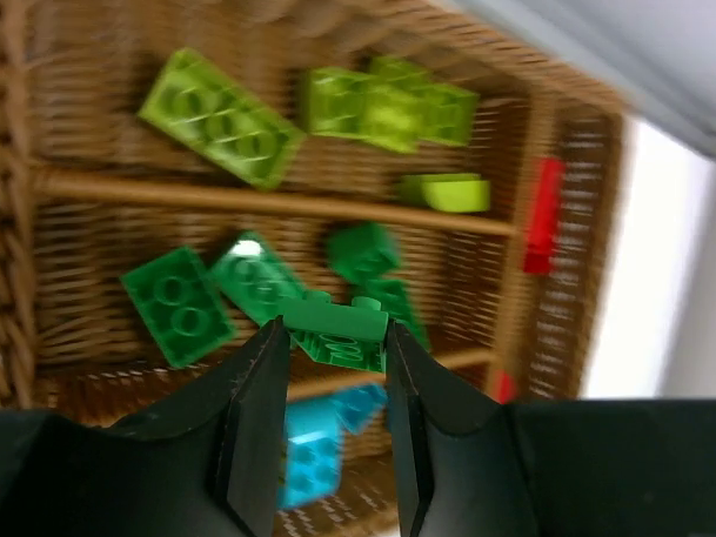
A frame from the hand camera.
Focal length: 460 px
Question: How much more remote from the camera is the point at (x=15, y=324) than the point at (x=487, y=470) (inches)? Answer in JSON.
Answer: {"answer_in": 4.0}

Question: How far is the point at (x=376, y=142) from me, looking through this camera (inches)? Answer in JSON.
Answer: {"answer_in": 9.9}

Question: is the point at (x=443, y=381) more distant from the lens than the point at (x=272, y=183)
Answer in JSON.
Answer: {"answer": false}

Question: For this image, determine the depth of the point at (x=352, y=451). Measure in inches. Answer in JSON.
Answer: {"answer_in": 12.5}

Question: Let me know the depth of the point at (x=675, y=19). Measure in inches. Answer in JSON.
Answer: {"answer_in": 14.4}

